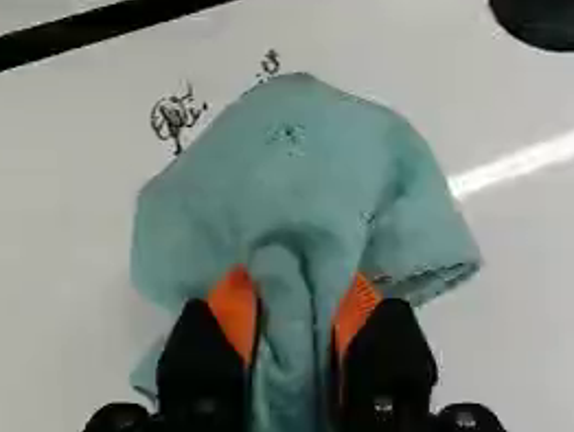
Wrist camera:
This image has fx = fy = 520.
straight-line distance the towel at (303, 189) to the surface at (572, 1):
0.35 metres
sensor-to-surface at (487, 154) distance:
0.33 metres
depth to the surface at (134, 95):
0.35 metres
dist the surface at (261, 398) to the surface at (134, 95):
0.27 metres
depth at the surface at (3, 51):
0.37 metres
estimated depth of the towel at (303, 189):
0.14 metres
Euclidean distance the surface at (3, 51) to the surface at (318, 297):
0.34 metres
